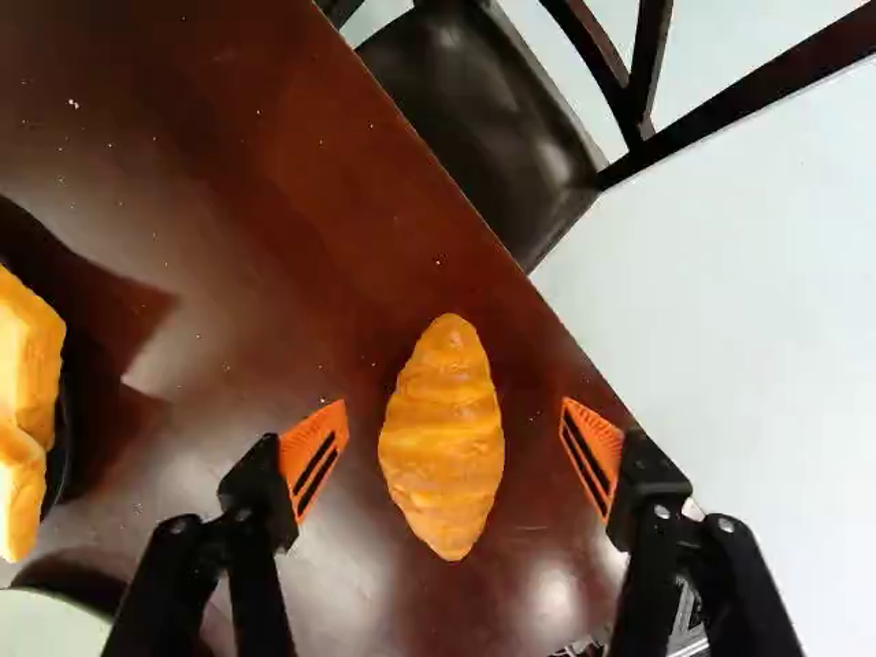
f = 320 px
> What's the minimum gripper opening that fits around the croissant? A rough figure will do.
6 centimeters
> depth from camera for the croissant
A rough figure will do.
16 centimeters
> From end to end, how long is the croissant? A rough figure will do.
12 centimeters
